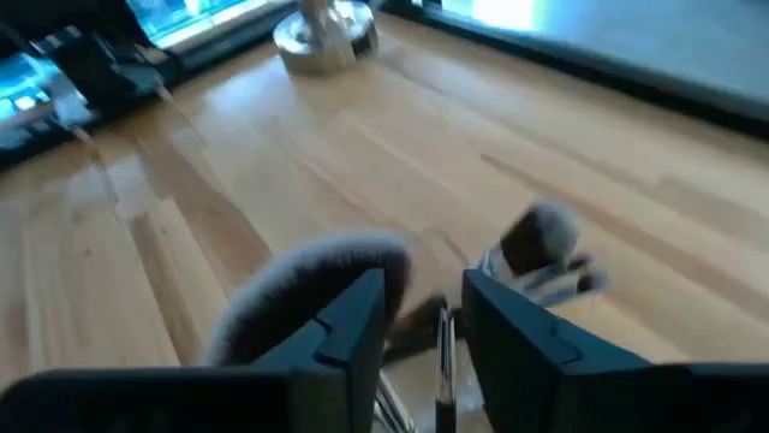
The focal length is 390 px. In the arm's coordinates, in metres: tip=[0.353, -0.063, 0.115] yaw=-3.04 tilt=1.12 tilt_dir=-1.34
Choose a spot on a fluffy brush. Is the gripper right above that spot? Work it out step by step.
Fluffy brush: pixel (290, 290)
Where the gripper would land: (472, 417)
Gap right in the image ~ -0.041 m
Gap up in the image ~ 0.002 m
Image right, in the arm's axes = (cos(yaw), sin(yaw)) = (cos(-3.04), sin(-3.04)) = (-0.995, -0.101)
Image up, in the arm's axes = (-sin(yaw), cos(yaw)) = (0.101, -0.995)
Move = gap right * image right + gap up * image up = -0.041 * (-0.995, -0.101) + 0.002 * (0.101, -0.995) = (0.041, 0.002) m
Target = tip + move = (0.353, -0.063) + (0.041, 0.002) = (0.394, -0.061) m
Distance to move = sqrt(0.041**2 + 0.002**2) = 0.041 m
Lined up (within 0.02 m)? 0.041 >= 0.02, so no
